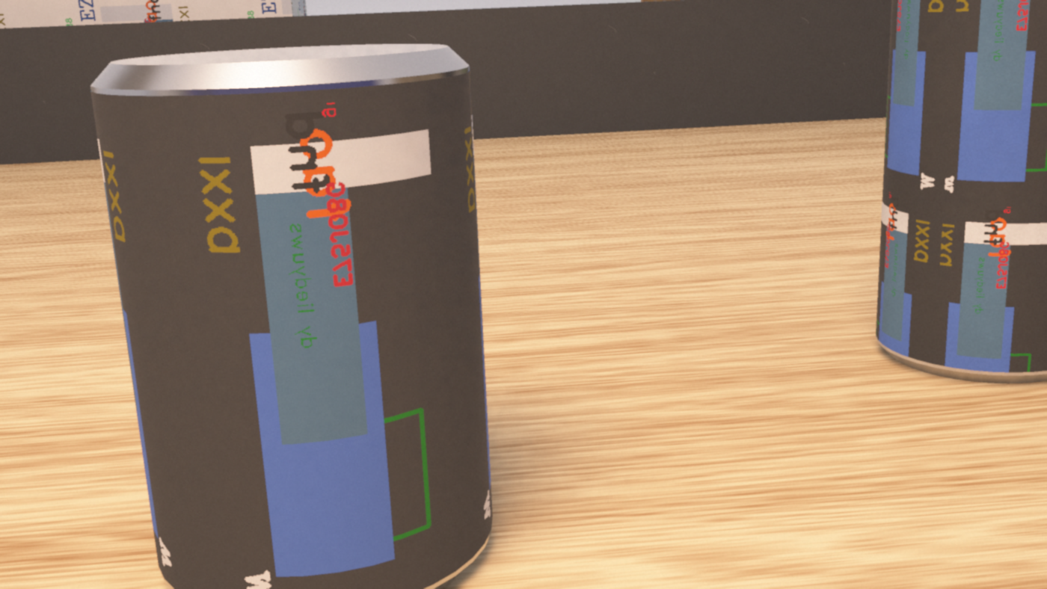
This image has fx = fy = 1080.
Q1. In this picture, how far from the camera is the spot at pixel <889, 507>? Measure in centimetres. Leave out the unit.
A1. 25.5

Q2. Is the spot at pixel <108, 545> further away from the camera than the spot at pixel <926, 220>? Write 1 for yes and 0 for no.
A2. 0

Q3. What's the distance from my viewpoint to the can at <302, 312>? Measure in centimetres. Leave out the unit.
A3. 19.4

